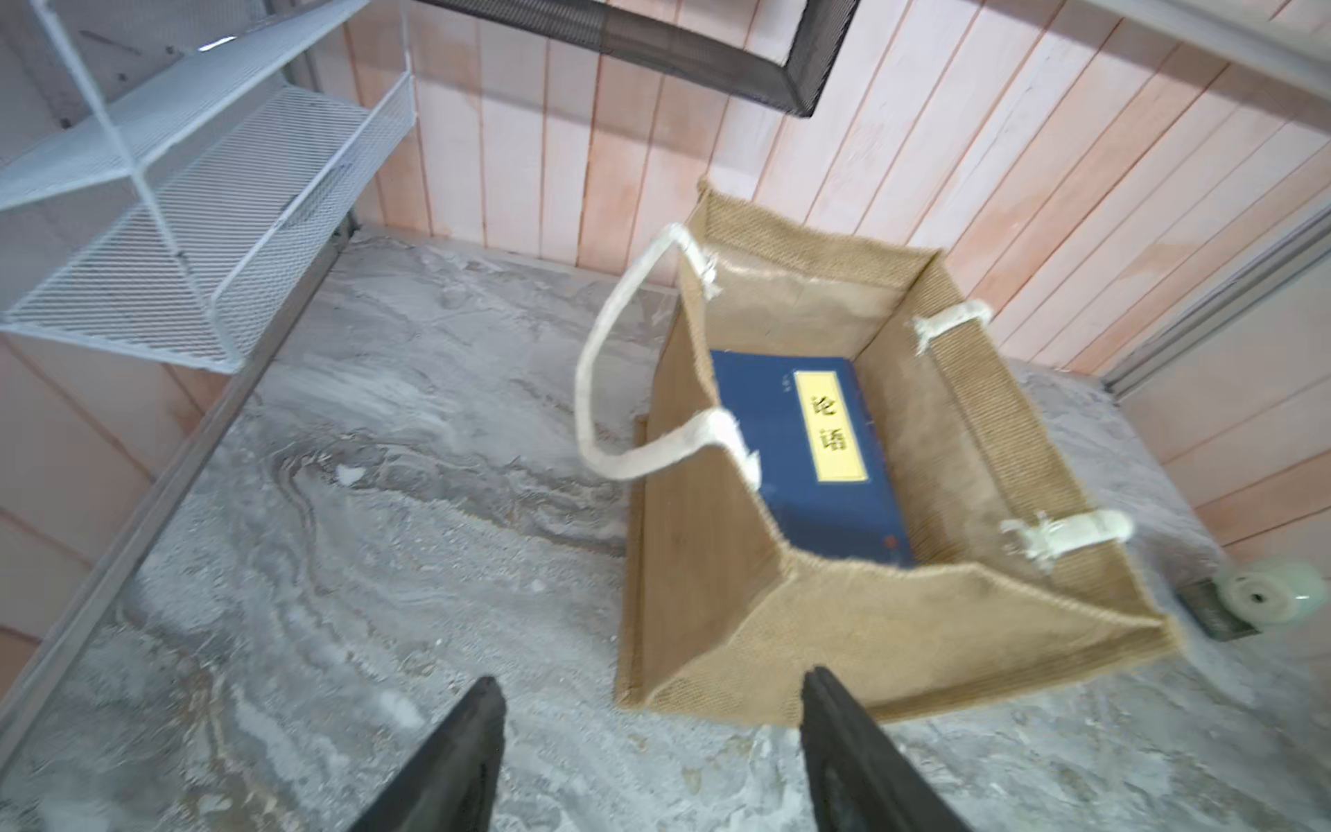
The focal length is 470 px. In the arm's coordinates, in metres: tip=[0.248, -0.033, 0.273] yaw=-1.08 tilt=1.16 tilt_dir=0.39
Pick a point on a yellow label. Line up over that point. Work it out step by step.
Yellow label: pixel (839, 463)
Where the gripper would land: (563, 786)
Offset right in the image ≈ 0.152 m
Offset up in the image ≈ 0.156 m
Image right, in the arm's axes = (cos(yaw), sin(yaw)) = (cos(-1.08), sin(-1.08)) = (0.471, -0.882)
Image up, in the arm's axes = (-sin(yaw), cos(yaw)) = (0.882, 0.471)
Move = offset right × image right + offset up × image up = 0.152 × (0.471, -0.882) + 0.156 × (0.882, 0.471) = (0.209, -0.061) m
Target = tip + move = (0.248, -0.033) + (0.209, -0.061) = (0.457, -0.094) m
Length of the move = √(0.209² + (-0.061)²) = 0.218 m
Lined up before moving (within 0.02 m)? 0.218 ≥ 0.02, so no
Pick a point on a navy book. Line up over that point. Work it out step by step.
Navy book: pixel (792, 400)
Where the gripper would land: (563, 786)
Offset right in the image ≈ 0.130 m
Offset up in the image ≈ 0.205 m
Image right, in the arm's axes = (cos(yaw), sin(yaw)) = (cos(-1.08), sin(-1.08)) = (0.471, -0.882)
Image up, in the arm's axes = (-sin(yaw), cos(yaw)) = (0.882, 0.471)
Move = offset right × image right + offset up × image up = 0.130 × (0.471, -0.882) + 0.205 × (0.882, 0.471) = (0.242, -0.018) m
Target = tip + move = (0.248, -0.033) + (0.242, -0.018) = (0.490, -0.051) m
Length of the move = √(0.242² + (-0.018)²) = 0.243 m
Lined up before moving (within 0.02 m)? 0.243 ≥ 0.02, so no
